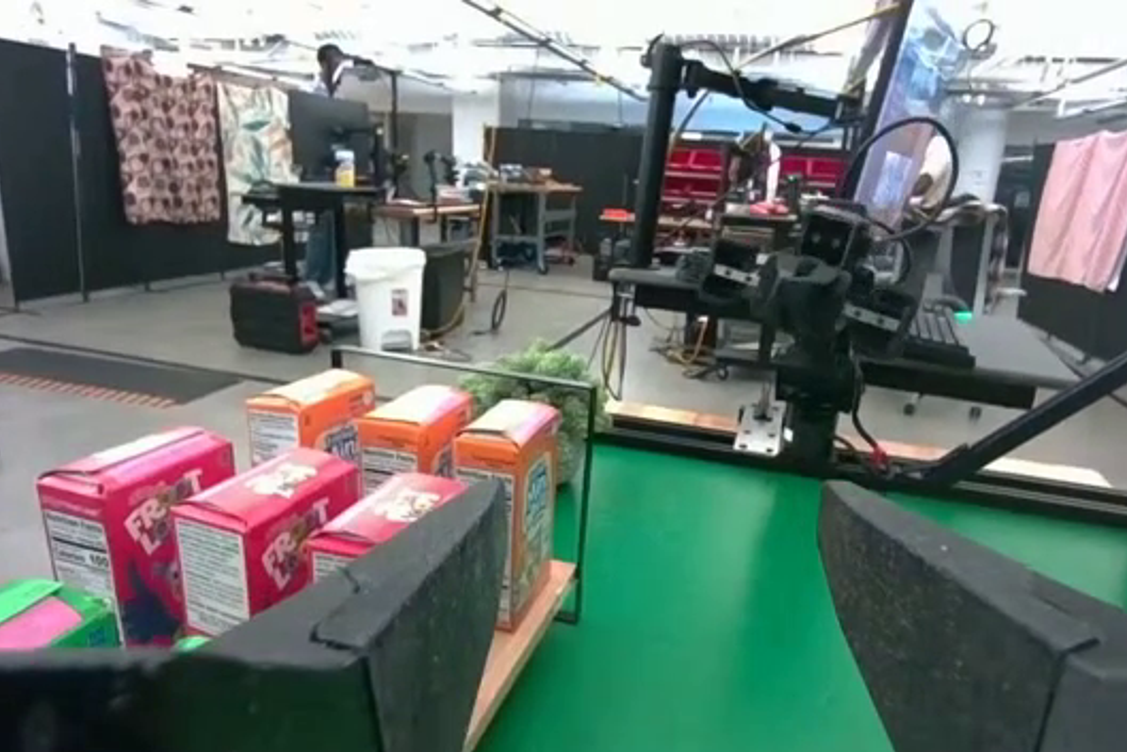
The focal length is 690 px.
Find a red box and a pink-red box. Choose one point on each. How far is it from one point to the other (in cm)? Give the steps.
Red box: pixel (248, 520), depth ≈ 28.5 cm
Pink-red box: pixel (367, 522), depth ≈ 27.8 cm
Offset in the image plane ≈ 5.2 cm
Depth offset = 28.5 − 27.8 = 0.7 cm
Distance = √(offset in the image plane² + depth offset²) = √(5.2² + 0.7²) = 5.2 cm
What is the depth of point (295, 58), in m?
5.41
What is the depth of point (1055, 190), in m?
5.40
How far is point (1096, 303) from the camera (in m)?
4.97
